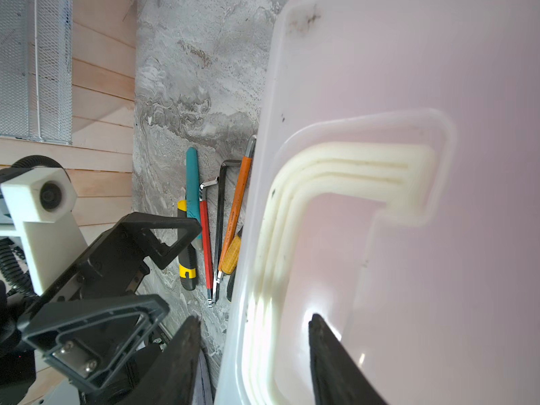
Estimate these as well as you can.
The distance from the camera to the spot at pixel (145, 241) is 22.7 cm.
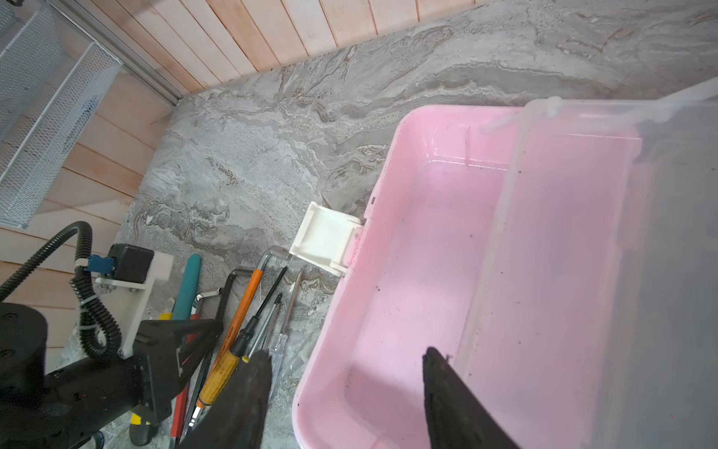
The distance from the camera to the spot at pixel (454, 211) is 24.9 cm.
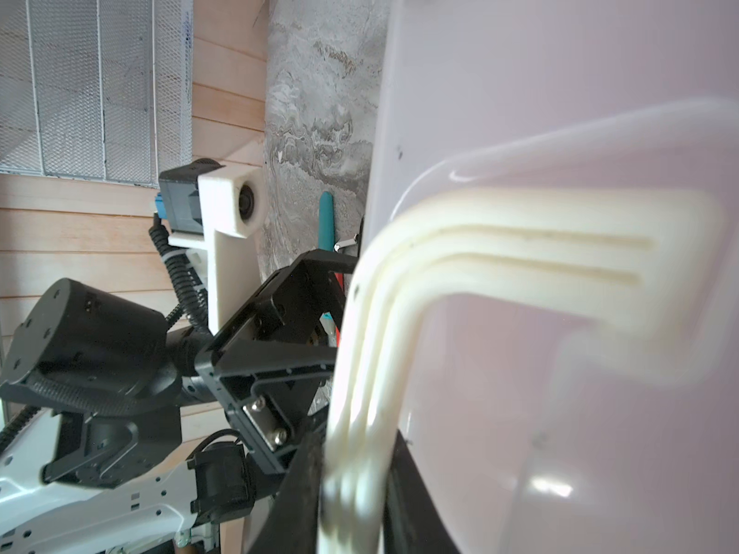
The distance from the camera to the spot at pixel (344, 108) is 33.6 cm.
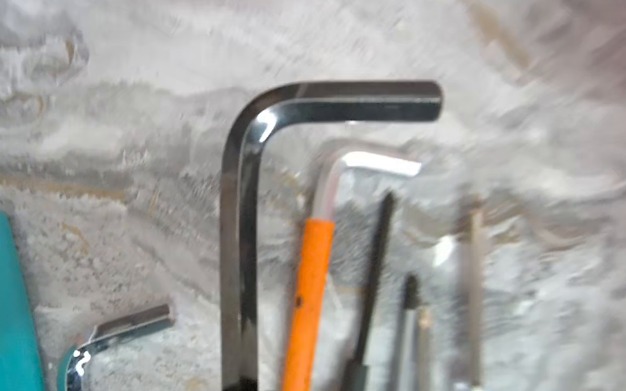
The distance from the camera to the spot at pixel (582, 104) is 21.3 cm.
